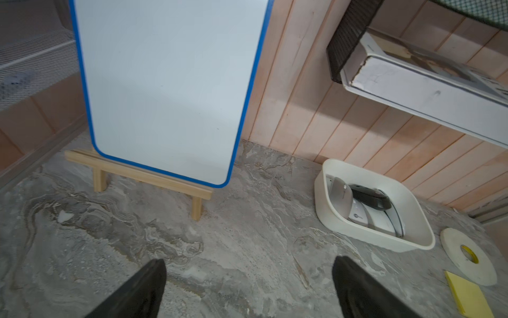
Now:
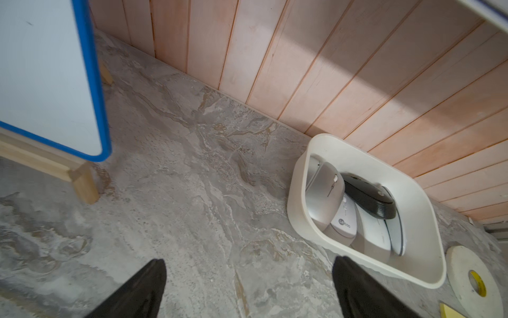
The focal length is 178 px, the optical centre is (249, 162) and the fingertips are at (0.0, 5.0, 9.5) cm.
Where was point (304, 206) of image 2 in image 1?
[331, 206]
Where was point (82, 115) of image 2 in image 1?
[221, 163]
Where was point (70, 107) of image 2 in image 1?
[219, 160]
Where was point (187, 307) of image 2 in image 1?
[269, 281]
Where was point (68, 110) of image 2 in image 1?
[217, 161]
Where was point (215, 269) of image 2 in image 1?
[280, 256]
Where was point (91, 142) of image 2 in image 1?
[222, 176]
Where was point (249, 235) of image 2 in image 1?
[295, 233]
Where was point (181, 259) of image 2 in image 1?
[257, 251]
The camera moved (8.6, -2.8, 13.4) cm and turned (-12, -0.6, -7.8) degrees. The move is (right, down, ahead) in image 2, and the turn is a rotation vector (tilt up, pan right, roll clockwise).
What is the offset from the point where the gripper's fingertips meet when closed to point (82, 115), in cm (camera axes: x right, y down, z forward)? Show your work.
In image 1: (221, 163)
Lens distortion: small
With the camera's turn undone = (221, 163) rotated by (12, 0.6, 7.8) degrees = (225, 122)
Disparity in x = 225 − 82 = 143 px
Pixels from centre = 225 − 249 = -24 px
Depth = (focal length × move right − pixels from centre × move ahead) ÷ disparity = (178 × 8.6 − (-24) × 13.4) ÷ 143 = (1530.8 − (-321.6)) ÷ 143 = 1852.4 ÷ 143 = 13.0 cm
Right of the camera ≈ -12.2 cm
Down from the camera ≈ -3.2 cm
Offset = (right, down, depth) − fingertips = (-12.2, -3.2, 13.0) − (0.0, 5.0, 9.5) = (-12.2, -8.2, 3.5) cm
Would closing now pinch that exact spot? no
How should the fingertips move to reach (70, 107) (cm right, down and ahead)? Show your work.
In image 1: (219, 160)
Lens distortion: small
With the camera's turn undone = (219, 160) rotated by (12, 0.6, 7.8) degrees = (223, 118)
Disparity in x = 223 − 70 = 153 px
Pixels from centre = 223 − 249 = -26 px
Depth = (focal length × move right − pixels from centre × move ahead) ÷ disparity = (178 × 8.6 − (-26) × 13.4) ÷ 153 = (1530.8 − (-348.4)) ÷ 153 = 1879.2 ÷ 153 = 12.3 cm
Right of the camera ≈ -12.4 cm
Down from the camera ≈ -3.6 cm
Offset = (right, down, depth) − fingertips = (-12.4, -3.6, 12.3) − (0.0, 5.0, 9.5) = (-12.4, -8.6, 2.8) cm
Would closing now pinch that exact spot? no
